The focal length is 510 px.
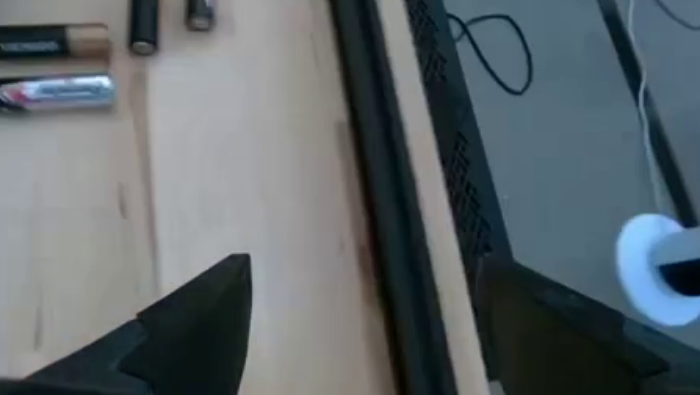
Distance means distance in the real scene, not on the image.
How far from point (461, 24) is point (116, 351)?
1488mm

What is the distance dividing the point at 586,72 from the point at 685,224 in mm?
502

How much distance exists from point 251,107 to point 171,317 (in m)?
0.176

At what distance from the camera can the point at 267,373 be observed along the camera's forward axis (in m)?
0.206

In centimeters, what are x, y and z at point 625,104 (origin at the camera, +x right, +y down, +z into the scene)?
(80.3, -27.3, 152.6)

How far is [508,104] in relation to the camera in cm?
137.8

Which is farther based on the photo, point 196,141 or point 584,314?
point 196,141

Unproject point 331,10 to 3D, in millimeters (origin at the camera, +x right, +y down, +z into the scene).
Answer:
(-10, -99, 267)

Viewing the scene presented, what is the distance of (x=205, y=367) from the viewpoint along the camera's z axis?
7.5cm

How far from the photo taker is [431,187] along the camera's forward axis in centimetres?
24.0

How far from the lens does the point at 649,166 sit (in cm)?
147.9

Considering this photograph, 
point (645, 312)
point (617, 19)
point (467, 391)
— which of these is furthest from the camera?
point (617, 19)

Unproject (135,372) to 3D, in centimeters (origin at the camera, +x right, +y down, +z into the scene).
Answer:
(-2.6, 2.1, 5.9)

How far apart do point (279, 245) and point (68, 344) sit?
0.300 feet

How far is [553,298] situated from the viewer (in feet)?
0.273

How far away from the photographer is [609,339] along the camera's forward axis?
0.070 m

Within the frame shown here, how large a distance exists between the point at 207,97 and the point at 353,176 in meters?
0.078

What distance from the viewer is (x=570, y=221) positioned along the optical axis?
1329 mm

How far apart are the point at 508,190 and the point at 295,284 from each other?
1152mm

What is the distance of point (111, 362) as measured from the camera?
61mm

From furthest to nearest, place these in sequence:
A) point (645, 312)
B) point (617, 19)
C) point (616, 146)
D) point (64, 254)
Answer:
point (617, 19)
point (616, 146)
point (645, 312)
point (64, 254)

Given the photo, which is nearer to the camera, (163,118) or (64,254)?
(64,254)

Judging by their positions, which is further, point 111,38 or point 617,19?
point 617,19
